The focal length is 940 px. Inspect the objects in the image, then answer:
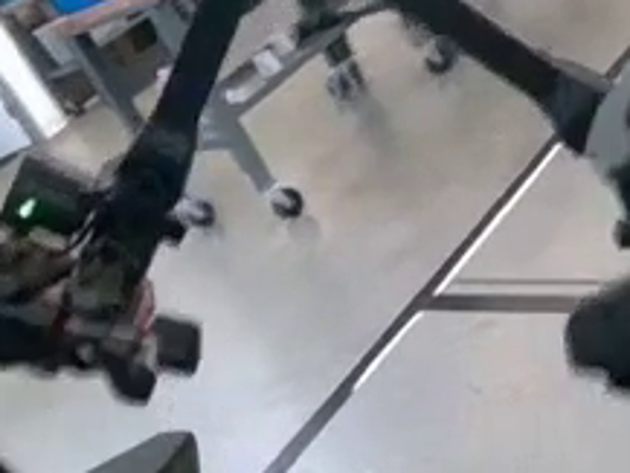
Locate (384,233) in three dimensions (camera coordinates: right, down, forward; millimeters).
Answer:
(243, -6, 3186)

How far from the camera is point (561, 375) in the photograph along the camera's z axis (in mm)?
2090

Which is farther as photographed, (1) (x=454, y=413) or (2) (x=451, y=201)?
(2) (x=451, y=201)

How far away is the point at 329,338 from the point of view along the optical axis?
9.110ft

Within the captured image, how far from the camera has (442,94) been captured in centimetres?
407.3

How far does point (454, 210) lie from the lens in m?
3.085

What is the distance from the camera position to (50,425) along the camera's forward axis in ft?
10.490

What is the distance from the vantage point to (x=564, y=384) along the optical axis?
2053mm

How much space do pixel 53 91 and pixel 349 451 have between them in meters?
4.137

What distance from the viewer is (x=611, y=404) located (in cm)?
192.1

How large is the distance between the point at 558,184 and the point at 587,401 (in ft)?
3.513

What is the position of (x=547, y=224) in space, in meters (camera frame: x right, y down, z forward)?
(0.681, -0.033, 2.707)

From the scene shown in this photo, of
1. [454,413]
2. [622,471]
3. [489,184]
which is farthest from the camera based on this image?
[489,184]

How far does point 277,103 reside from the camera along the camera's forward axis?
513.2 centimetres

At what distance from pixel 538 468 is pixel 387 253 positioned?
1277 millimetres

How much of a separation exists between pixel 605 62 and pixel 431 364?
5.180 ft

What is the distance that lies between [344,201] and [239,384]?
1041 millimetres

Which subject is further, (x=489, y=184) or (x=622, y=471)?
(x=489, y=184)

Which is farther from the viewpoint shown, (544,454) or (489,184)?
(489,184)

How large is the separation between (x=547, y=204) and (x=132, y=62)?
6.313 feet

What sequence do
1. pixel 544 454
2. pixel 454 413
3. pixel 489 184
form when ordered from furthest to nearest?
pixel 489 184 > pixel 454 413 > pixel 544 454

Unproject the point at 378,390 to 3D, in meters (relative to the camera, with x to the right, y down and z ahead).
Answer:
(0.169, 0.398, 2.409)

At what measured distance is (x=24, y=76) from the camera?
18.774 feet
